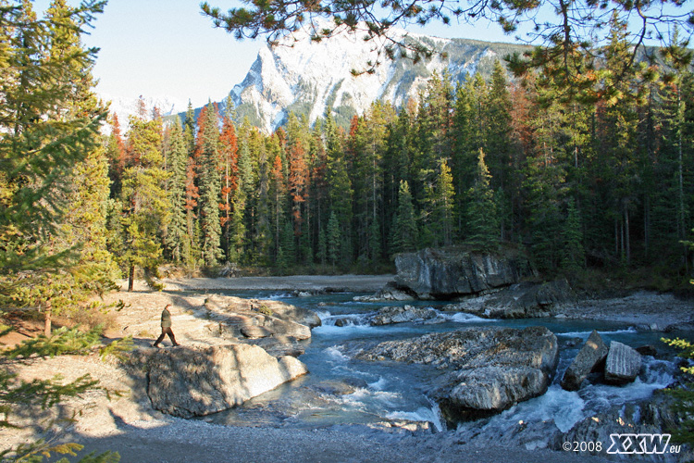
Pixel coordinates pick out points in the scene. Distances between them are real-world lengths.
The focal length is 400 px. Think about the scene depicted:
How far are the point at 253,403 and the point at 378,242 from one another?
3834 centimetres

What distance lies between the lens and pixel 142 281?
3622 centimetres

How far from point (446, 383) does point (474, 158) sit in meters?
33.4

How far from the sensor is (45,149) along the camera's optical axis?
13.5 feet

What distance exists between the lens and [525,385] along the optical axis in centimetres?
1059

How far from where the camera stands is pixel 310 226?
58438 millimetres

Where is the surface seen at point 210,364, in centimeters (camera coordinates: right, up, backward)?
(-389, -378, -1139)

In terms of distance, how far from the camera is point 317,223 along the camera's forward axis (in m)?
57.7

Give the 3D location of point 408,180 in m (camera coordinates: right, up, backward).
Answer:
(8.01, 6.69, -52.06)

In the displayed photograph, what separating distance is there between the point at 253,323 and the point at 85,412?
9.60m

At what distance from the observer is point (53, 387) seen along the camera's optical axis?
12.6 feet

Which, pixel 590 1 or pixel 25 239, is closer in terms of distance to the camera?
pixel 590 1

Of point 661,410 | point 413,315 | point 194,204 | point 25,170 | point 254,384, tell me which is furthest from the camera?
point 194,204

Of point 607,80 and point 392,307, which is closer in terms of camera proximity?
point 607,80

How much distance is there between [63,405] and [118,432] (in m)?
1.66

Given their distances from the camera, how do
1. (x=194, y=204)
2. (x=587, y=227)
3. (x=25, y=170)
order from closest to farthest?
(x=25, y=170)
(x=587, y=227)
(x=194, y=204)

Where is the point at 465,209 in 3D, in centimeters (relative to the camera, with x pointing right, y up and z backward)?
(1223, 224, -4112)

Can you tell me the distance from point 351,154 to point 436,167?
17803mm

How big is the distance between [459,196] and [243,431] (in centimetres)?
3604

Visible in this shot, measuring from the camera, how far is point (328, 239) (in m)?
51.2

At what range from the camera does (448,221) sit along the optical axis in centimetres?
3825

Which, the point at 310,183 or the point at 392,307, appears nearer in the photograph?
the point at 392,307

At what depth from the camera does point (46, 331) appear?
43.4 feet
